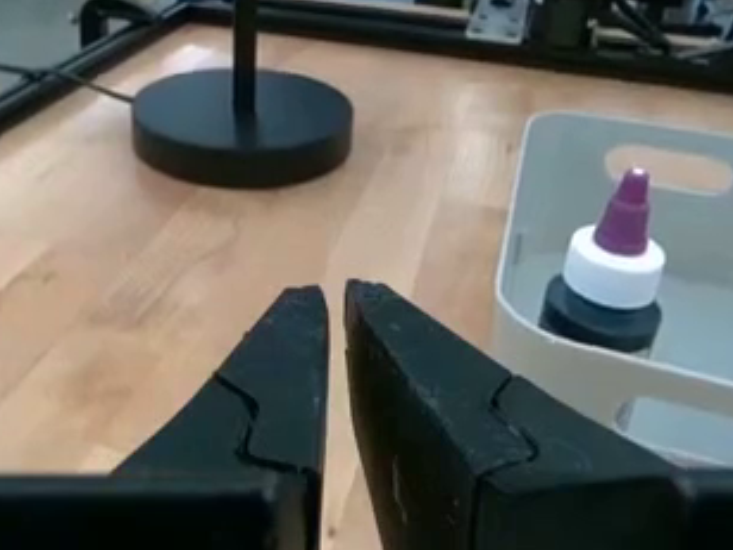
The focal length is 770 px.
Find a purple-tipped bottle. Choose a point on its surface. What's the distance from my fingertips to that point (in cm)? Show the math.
Where the fingertips would meet: at (327, 303), depth ≈ 11.0 cm
Purple-tipped bottle: at (600, 313), depth ≈ 23.9 cm
Ahead = object depth − fingertip depth = 23.9 − 11.0 = 12.9 cm
Right of the fingertips ≈ 9.7 cm
Down from the fingertips ≈ 2.6 cm
Distance = √(ahead² + right² + down²) = √(12.9² + 9.7² + 2.6²) = 16.3 cm
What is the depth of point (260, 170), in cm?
47.3
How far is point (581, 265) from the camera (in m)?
0.238
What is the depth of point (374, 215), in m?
0.452
